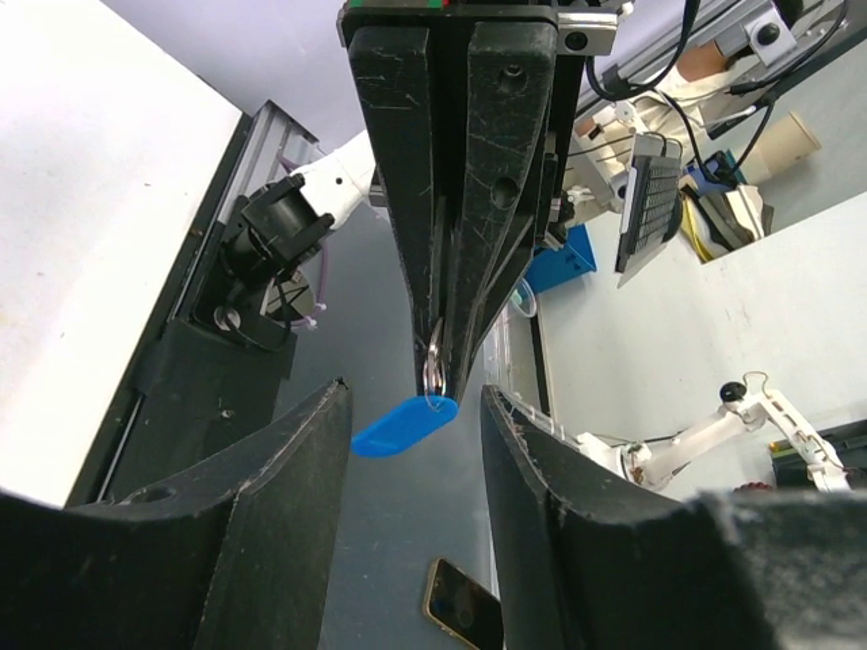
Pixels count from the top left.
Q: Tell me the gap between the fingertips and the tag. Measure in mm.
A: 30 millimeters
